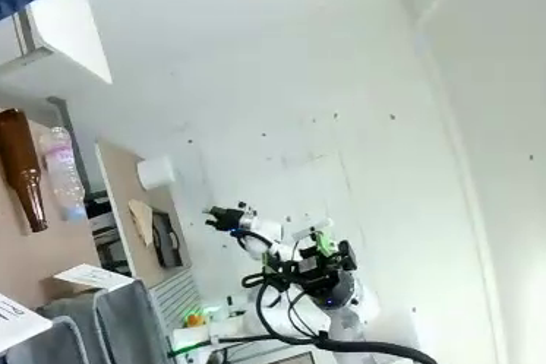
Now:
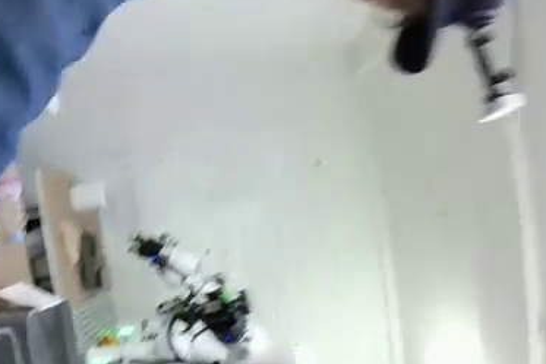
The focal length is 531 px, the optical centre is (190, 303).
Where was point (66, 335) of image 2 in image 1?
[144, 318]
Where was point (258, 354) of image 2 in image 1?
[368, 320]
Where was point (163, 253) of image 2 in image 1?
[243, 221]
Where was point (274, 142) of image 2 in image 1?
[344, 98]
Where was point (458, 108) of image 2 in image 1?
[533, 40]
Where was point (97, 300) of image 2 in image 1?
[178, 279]
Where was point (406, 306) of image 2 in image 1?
[499, 258]
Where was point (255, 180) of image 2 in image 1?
[329, 140]
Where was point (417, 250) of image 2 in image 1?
[507, 197]
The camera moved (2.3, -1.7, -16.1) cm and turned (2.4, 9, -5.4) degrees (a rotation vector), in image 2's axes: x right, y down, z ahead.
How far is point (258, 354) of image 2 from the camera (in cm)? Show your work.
In image 1: (368, 320)
Lens distortion: too large to triangulate
Depth by eye ~ 111.7 cm
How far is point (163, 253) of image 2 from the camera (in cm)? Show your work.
In image 1: (243, 221)
Lens distortion: small
Without the rotation = (243, 221) rotated by (-2.4, -9, 5.4) degrees = (166, 245)
Parallax in y = 245 - 253 = -8 px, too small to triangulate
Depth by eye ~ 231.3 cm
